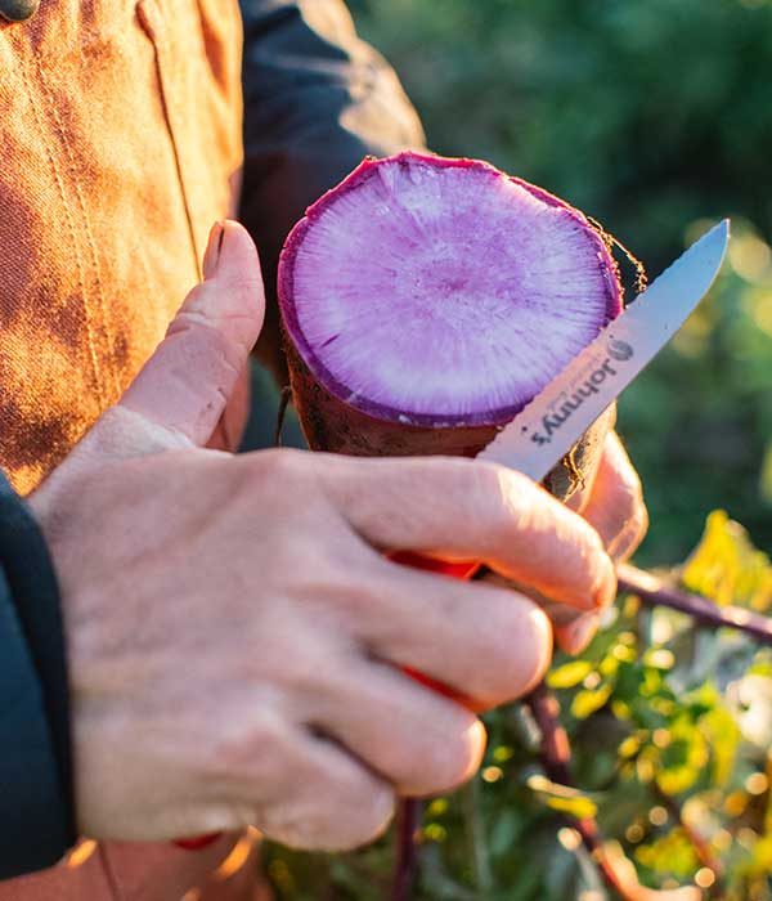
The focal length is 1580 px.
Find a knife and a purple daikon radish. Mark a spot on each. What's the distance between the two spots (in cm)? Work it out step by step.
Knife: pixel (587, 394), depth ~ 37.7 cm
Purple daikon radish: pixel (438, 309), depth ~ 40.3 cm
Offset in the image plane ~ 4.1 cm
Depth offset = 40.3 - 37.7 = 2.6 cm
Distance = sqrt(offset in the image plane**2 + depth offset**2) = sqrt(4.1**2 + 2.6**2) = 4.9 cm
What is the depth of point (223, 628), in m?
0.32
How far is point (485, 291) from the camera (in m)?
0.41
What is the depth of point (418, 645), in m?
0.32
